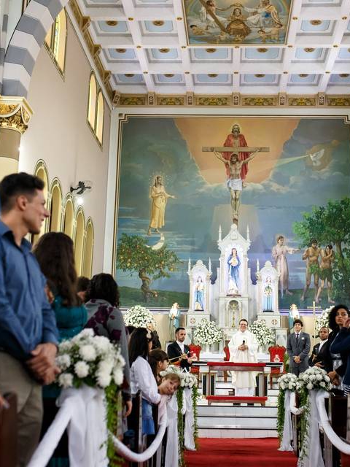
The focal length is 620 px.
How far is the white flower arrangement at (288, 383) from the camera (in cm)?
813.3
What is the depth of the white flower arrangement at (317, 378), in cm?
573.8
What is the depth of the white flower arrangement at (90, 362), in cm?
302.3
